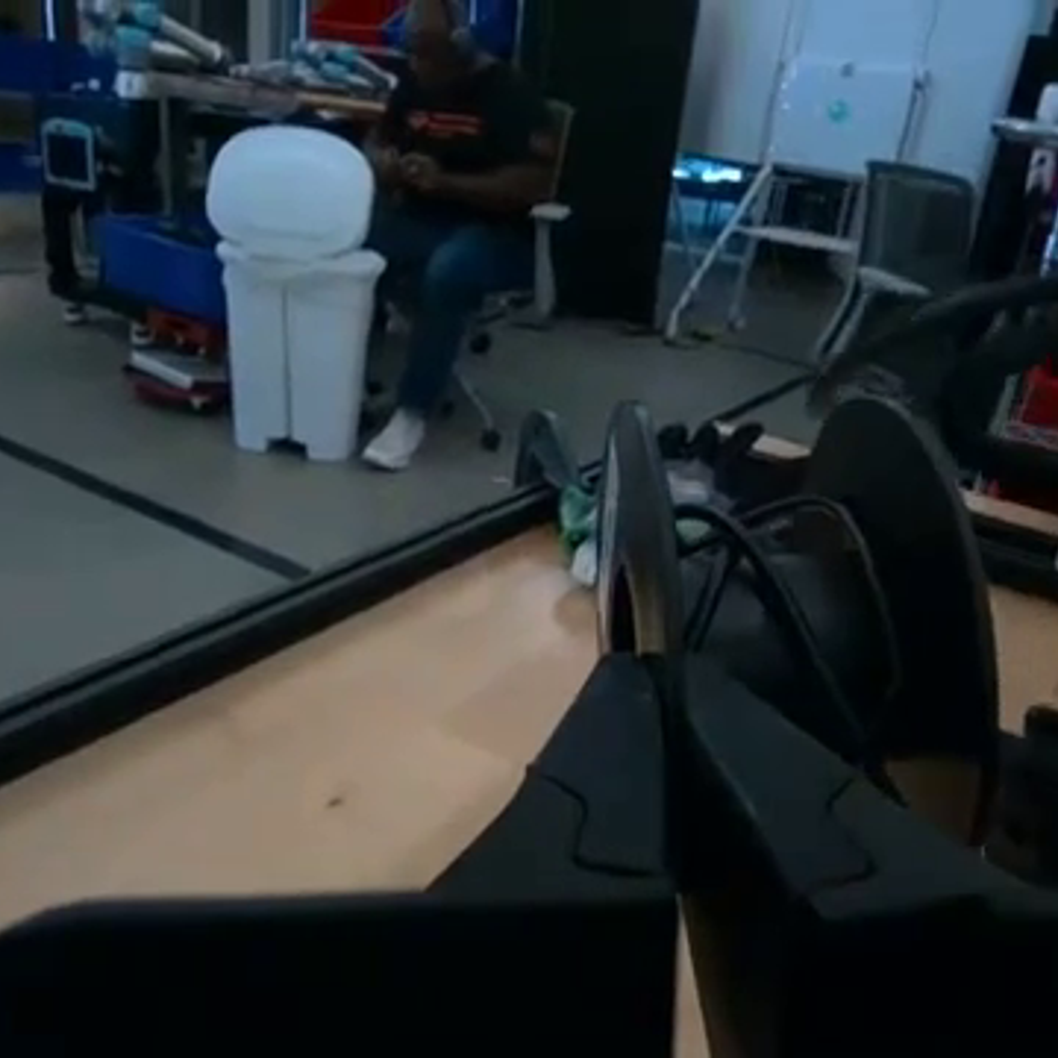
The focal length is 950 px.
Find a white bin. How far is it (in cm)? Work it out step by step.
Position in the image: (298, 298)
Edges: (289, 440), (300, 261)
Size in the image = sqrt((300 - 289)^2 + (440 - 261)^2) = 179 px
Actual size ≈ 54.2 cm
Distance = focal length * actual size / size in the image = 950 * 54.2 / 179 = 287.7 cm
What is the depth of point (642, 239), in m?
4.303
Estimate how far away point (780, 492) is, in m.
0.610
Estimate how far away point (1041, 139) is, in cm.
187.7
